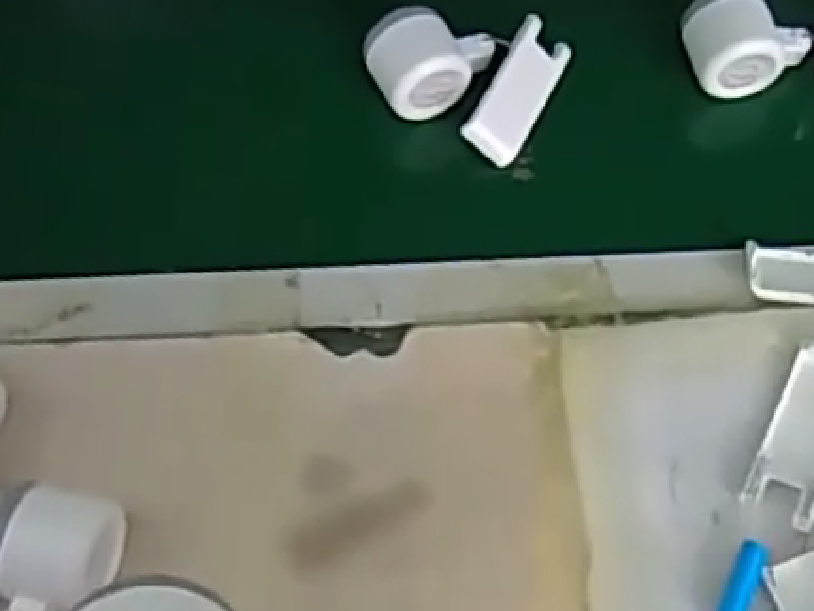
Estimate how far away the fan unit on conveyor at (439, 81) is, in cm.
79.4
